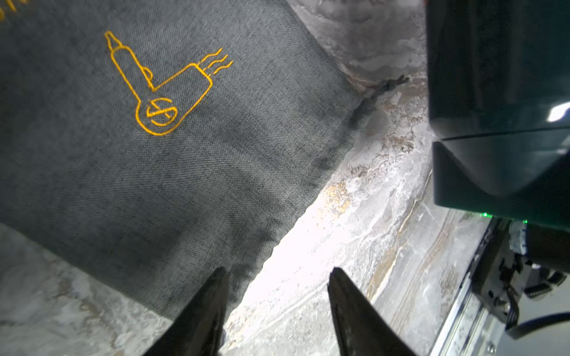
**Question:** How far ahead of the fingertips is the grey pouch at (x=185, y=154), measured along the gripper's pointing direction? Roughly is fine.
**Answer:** 2 in

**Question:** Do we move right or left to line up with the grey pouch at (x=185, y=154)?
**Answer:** left

